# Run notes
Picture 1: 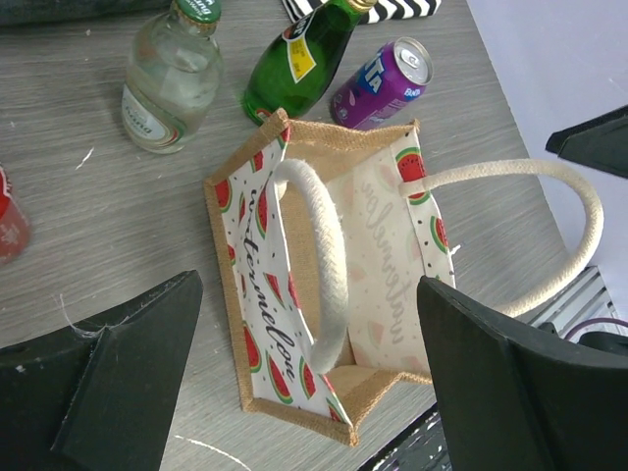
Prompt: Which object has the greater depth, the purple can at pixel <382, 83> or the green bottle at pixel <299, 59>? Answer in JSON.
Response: {"answer": "purple can"}

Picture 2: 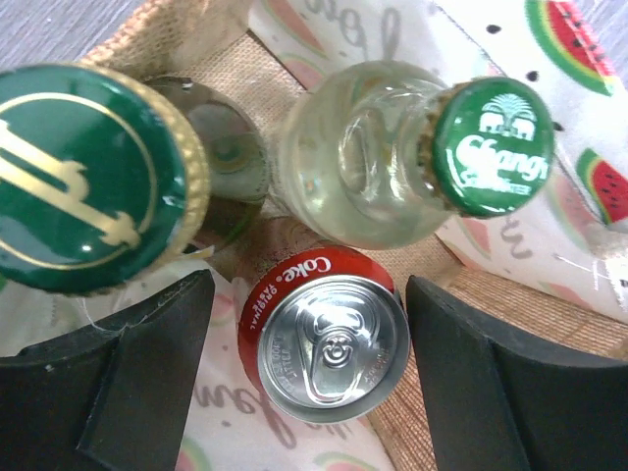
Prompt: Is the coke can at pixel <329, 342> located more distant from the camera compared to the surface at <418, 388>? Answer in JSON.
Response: {"answer": false}

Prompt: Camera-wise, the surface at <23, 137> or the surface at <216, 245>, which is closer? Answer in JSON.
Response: {"answer": "surface at <23, 137>"}

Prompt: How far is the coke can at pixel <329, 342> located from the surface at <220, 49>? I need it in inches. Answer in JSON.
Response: {"answer_in": 6.4}

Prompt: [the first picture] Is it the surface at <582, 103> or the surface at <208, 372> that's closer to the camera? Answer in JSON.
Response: {"answer": "surface at <208, 372>"}

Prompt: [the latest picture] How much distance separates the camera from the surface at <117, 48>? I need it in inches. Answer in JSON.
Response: {"answer_in": 3.0}

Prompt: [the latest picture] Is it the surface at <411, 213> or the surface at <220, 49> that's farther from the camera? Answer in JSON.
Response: {"answer": "surface at <220, 49>"}

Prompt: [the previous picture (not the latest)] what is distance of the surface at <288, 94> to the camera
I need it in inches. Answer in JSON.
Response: {"answer_in": 14.0}

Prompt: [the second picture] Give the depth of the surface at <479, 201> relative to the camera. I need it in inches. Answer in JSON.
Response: {"answer_in": 2.9}

